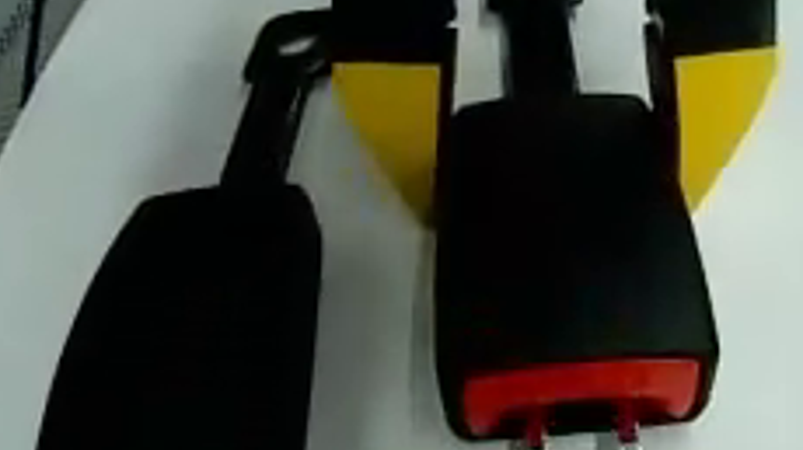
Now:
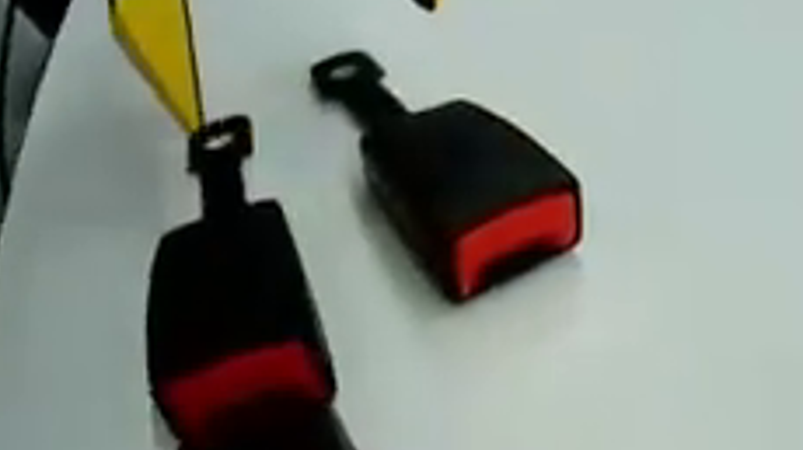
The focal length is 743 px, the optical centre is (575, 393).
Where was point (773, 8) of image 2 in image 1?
out of view
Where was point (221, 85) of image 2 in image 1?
out of view
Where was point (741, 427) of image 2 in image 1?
out of view
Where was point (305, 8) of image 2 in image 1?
out of view
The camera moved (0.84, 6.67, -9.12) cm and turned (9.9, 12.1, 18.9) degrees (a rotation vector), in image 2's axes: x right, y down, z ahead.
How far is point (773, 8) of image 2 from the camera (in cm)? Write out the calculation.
Match in image 1: out of view, so can't triangulate
Depth by eye ≈ 36.2 cm
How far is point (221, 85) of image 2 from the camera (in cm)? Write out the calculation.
Match in image 1: out of view, so can't triangulate
Depth by eye ≈ 30.2 cm
